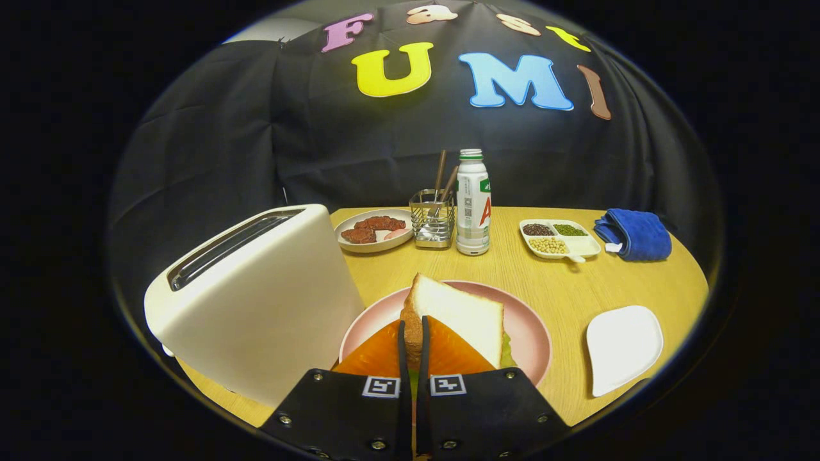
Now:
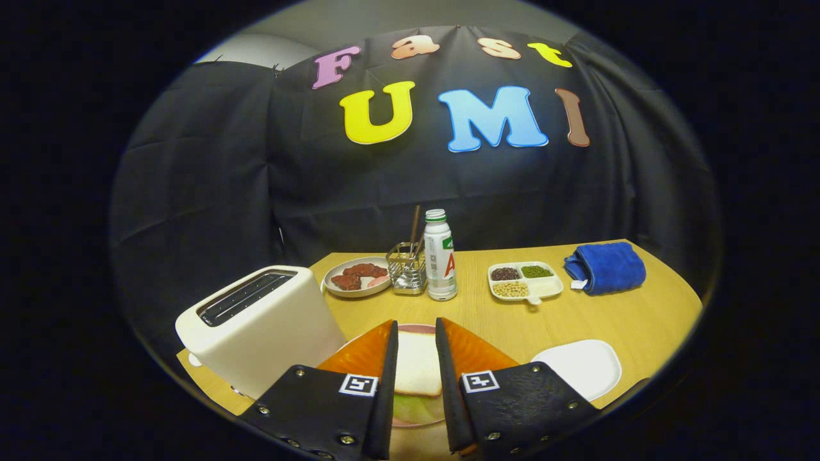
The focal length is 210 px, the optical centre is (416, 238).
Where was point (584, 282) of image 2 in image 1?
[619, 245]
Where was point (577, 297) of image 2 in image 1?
[613, 261]
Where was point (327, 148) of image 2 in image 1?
[337, 103]
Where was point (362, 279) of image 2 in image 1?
[378, 232]
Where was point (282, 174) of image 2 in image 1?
[287, 133]
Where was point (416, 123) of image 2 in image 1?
[435, 79]
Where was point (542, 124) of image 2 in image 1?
[567, 91]
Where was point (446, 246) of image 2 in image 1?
[483, 188]
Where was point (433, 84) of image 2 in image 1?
[452, 46]
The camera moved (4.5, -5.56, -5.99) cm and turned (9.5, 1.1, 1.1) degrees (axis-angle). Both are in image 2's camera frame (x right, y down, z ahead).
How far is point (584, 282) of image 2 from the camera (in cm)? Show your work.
Same point in image 1: (619, 245)
Lens distortion: too large to triangulate
Estimated depth ≈ 34.4 cm
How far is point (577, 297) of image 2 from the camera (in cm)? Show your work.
Same point in image 1: (613, 261)
Lens distortion: too large to triangulate
Estimated depth ≈ 33.0 cm
